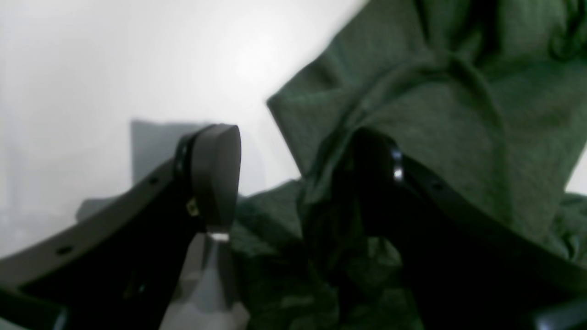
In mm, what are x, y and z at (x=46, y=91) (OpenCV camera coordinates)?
(-103, -30, 103)

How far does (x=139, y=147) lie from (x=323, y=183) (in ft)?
0.28

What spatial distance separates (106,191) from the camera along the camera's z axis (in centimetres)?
11.7

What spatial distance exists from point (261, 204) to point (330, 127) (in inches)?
1.85

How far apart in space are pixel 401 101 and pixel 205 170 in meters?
0.09

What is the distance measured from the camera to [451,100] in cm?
12.2

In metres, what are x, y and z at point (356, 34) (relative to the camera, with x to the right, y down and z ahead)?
(0.031, -0.065, 0.124)

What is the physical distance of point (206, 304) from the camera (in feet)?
0.46

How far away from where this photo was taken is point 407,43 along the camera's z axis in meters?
0.12

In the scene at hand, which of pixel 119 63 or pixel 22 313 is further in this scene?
pixel 119 63

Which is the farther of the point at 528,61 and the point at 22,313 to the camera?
the point at 528,61

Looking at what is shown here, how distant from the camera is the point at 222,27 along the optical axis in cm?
11.4

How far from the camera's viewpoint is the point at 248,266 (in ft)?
0.37

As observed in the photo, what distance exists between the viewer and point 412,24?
120mm

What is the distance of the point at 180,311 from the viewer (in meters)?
0.14

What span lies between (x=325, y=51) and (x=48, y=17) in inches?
4.57

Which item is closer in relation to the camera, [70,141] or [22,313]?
[22,313]
